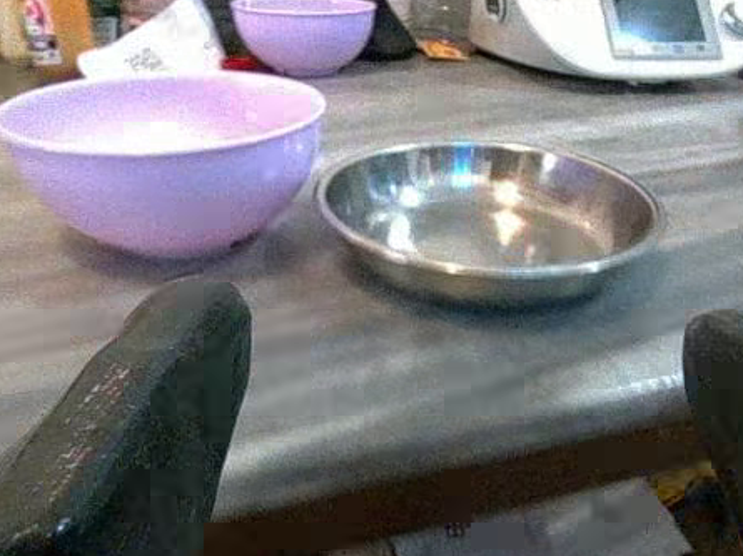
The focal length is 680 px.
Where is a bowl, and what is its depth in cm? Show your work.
Pixel: (167, 166)
Opposite edges: (23, 173), (315, 159)
Span in the image = √((315 − 23)² + (173 − 159)²) = 292 px
Real span ≈ 11.7 cm
Depth = focal length × real span ÷ span in the image = 680 × 11.7 ÷ 292 = 27.2 cm
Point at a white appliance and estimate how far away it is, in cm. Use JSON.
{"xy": [568, 2], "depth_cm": 62.6}
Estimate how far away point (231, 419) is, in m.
0.095
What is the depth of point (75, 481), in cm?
5.8
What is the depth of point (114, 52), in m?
0.597
